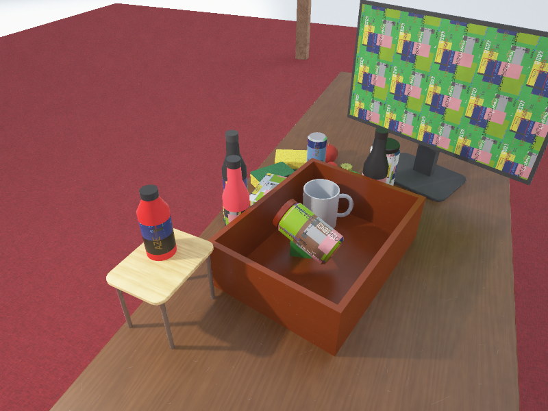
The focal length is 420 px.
Please report the distance between the lens and the monitor at <451, 93>. -> 105.4 centimeters.
What is the distance between the jar at <307, 231> and the mug at <325, 205>, measured point to point? -> 13.4 centimeters.
Let me know the depth of the jar at <307, 231>. -> 86.4 centimeters.
which one is more distant the mug at <325, 205> or the bottle at <155, 225> -> The mug.
Give me the range from the camera to the point at <420, 46>. -> 105.9 centimeters.
